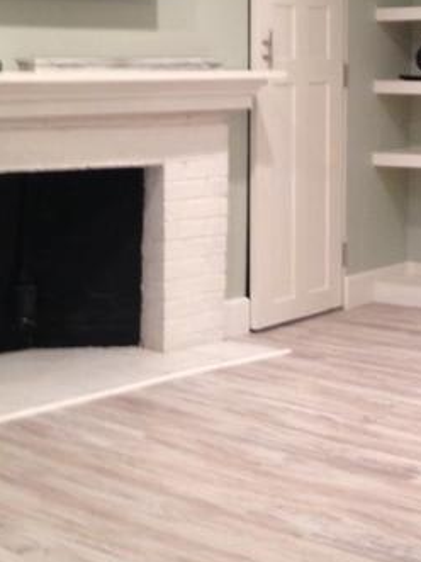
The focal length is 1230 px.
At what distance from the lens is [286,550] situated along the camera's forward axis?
2.83m

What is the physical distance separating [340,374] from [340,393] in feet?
0.87

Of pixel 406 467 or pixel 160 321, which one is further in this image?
pixel 160 321

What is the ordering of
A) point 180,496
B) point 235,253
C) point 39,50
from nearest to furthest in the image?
point 180,496
point 39,50
point 235,253

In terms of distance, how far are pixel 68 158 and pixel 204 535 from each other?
1.73 m

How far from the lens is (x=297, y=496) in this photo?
3164 millimetres

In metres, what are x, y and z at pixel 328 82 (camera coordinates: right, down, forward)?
(0.52, -0.87, 5.34)

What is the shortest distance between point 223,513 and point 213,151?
196 centimetres

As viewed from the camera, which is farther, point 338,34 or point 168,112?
point 338,34

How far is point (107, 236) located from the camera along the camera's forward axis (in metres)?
4.71

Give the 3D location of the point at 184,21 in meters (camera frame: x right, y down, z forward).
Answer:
(-0.11, -1.01, 4.72)

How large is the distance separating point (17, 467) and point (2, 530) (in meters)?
0.45

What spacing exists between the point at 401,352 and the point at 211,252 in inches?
32.5

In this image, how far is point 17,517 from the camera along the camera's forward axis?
308cm

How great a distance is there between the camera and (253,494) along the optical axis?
3.18 m

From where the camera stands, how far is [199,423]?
381 centimetres

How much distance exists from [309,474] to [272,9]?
2349mm

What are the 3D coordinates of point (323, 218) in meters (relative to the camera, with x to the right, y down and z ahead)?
(0.50, -0.27, 5.39)

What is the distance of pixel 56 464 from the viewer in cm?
347

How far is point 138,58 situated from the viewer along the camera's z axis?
14.6 feet

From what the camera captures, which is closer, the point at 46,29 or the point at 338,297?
the point at 46,29

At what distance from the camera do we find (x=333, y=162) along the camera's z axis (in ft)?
17.8

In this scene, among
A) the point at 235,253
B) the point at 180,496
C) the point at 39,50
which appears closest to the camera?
the point at 180,496
